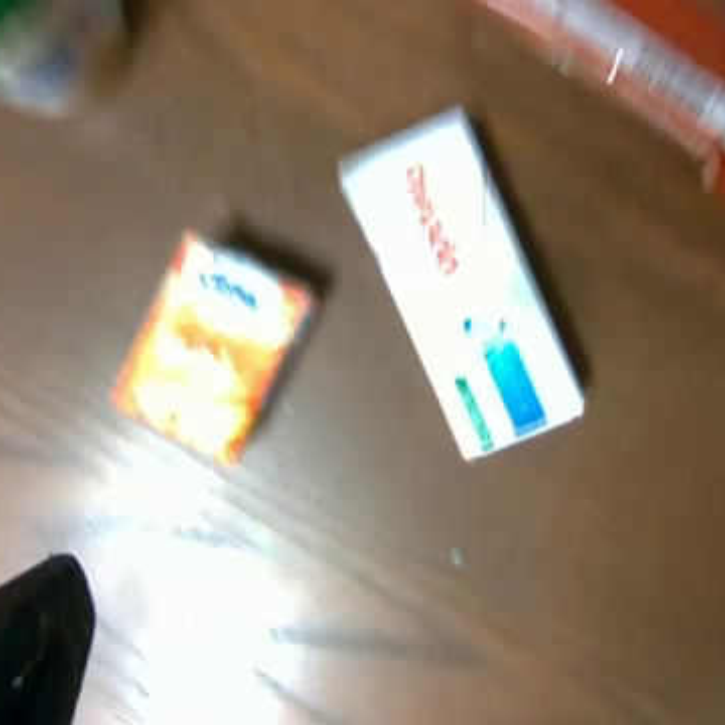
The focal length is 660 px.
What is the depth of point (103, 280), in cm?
27.1
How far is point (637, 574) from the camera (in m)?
0.28
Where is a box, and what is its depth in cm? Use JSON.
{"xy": [427, 204], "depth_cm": 23.8}
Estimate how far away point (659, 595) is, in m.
0.28
